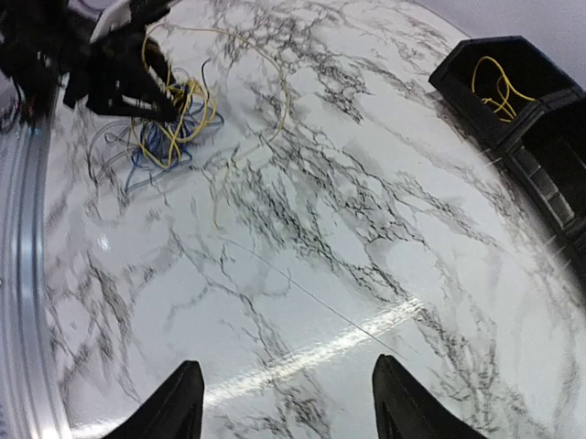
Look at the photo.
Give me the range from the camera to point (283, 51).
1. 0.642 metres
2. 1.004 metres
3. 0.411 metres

3.

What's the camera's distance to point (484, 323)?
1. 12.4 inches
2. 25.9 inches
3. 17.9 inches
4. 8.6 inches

4.

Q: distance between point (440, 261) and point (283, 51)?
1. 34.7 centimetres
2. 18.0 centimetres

1.

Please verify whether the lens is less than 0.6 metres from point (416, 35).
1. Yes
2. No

1.

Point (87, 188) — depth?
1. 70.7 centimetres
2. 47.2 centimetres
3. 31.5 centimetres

3.

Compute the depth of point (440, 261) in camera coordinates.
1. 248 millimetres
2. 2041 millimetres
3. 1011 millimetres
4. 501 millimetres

1.

